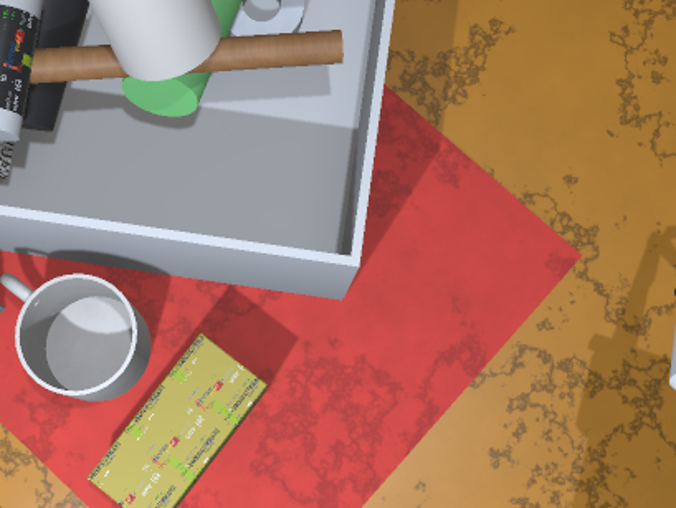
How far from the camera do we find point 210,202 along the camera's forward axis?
3.051ft

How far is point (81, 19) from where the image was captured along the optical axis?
87.2cm

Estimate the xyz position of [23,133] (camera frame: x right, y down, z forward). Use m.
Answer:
(-0.257, -0.099, 0.930)

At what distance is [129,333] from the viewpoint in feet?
2.975

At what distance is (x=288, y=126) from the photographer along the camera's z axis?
0.945m

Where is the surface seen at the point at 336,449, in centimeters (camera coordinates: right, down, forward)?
(-0.2, 15.3, 90.6)

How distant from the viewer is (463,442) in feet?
3.000

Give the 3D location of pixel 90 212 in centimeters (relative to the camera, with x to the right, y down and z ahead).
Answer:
(-20.1, -3.3, 92.2)

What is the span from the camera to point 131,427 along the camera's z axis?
2.677 feet

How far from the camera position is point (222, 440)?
0.819 meters

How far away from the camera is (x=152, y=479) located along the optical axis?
0.811 metres

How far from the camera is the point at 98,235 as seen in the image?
779mm
